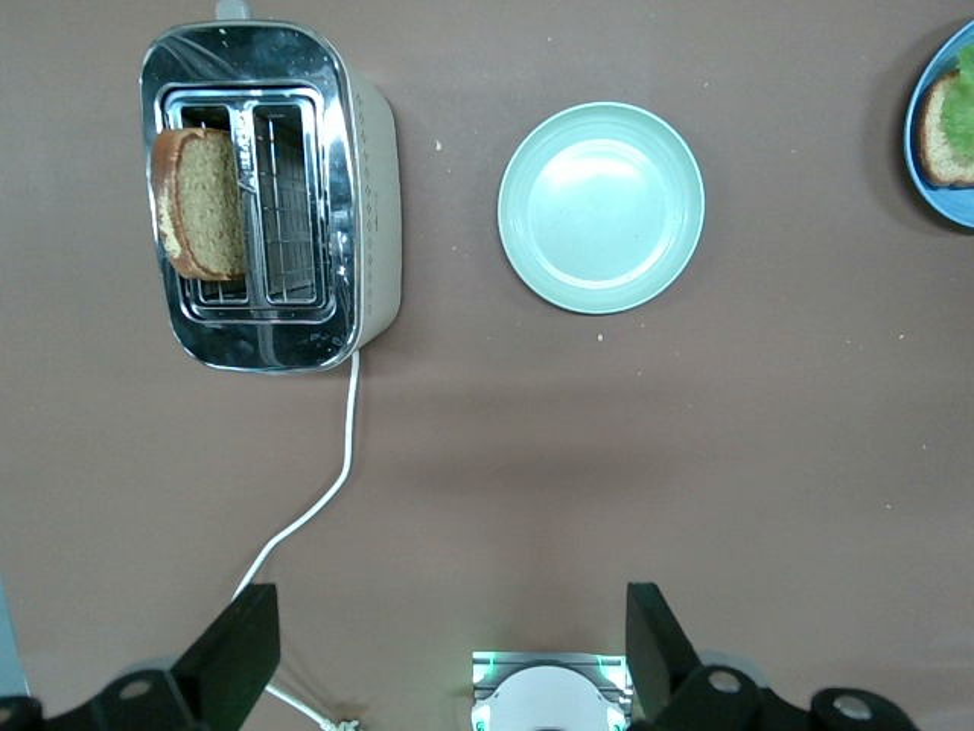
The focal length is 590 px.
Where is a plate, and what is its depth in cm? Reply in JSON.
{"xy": [600, 204], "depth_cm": 58.4}
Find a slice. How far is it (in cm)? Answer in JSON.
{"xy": [194, 168], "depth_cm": 39.9}
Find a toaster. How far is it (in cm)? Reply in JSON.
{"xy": [309, 125], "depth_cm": 41.1}
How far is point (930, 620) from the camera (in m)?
0.682
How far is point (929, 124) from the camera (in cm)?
54.3
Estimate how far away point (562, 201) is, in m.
0.584
